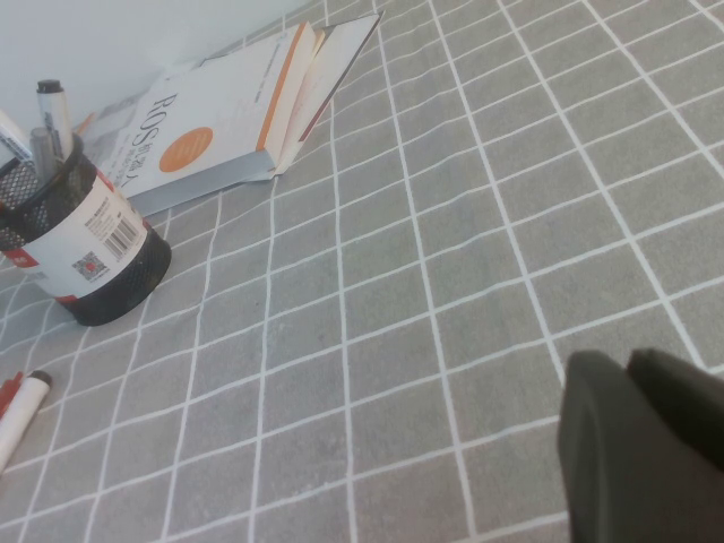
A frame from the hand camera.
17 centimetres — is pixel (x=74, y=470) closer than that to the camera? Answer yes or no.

No

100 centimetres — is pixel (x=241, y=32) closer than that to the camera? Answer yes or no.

Yes

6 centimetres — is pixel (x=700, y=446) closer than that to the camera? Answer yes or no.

No

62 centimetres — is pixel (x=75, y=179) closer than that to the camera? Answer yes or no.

Yes

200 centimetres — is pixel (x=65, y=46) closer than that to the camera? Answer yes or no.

Yes

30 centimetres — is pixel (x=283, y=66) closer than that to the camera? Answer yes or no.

No

